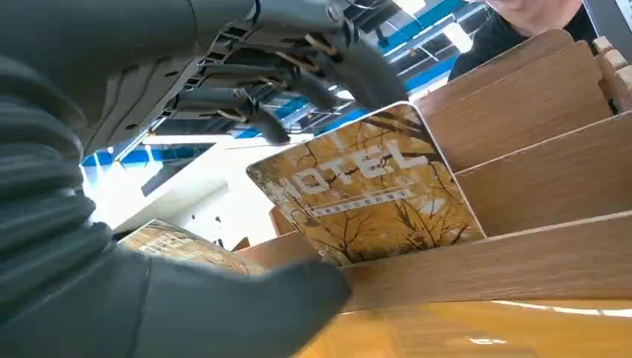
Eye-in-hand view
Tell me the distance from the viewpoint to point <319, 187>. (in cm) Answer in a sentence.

It's about 8.2cm away.

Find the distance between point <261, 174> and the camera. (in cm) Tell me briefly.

8.7cm, roughly.

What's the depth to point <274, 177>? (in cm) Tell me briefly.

Depth: 8.6cm.

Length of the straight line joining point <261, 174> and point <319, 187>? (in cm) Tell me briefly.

roughly 1.7cm

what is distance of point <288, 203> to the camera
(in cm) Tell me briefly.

Estimated at 9.2cm.

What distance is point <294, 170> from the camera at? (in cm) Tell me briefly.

8.1cm.

